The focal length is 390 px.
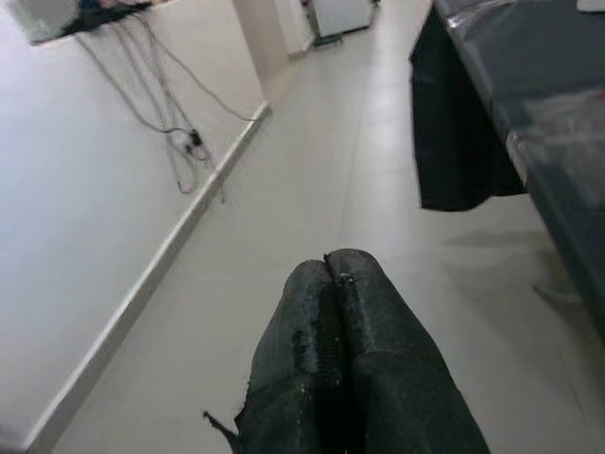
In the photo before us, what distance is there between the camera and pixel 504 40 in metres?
0.461

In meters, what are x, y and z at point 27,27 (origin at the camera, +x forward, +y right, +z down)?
(1.067, -0.769, -0.544)

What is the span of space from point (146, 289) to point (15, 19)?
0.880m

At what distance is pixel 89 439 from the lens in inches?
38.68

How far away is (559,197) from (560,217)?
0.057 ft

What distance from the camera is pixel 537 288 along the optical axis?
0.990 meters

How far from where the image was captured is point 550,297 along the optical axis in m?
0.964

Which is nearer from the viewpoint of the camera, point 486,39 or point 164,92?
point 486,39

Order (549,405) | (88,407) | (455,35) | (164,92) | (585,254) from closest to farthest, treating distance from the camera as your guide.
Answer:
(585,254) → (455,35) → (549,405) → (88,407) → (164,92)

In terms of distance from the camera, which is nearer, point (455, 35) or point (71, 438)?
point (455, 35)

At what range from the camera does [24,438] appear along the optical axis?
0.961m

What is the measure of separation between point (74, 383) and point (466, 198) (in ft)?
3.941

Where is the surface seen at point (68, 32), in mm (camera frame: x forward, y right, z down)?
(1192, -736, -596)

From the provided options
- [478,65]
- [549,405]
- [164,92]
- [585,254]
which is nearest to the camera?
[585,254]

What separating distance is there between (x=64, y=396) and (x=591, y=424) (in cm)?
127.5

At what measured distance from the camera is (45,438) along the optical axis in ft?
3.259

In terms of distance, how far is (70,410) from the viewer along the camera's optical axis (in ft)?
3.473

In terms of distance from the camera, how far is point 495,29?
1.631 feet

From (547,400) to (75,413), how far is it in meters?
1.194

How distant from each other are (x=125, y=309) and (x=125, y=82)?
2.627ft

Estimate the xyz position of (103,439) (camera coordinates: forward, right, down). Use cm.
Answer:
(97.2, -51.3, 54.5)

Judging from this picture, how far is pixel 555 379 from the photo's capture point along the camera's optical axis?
84.6 centimetres
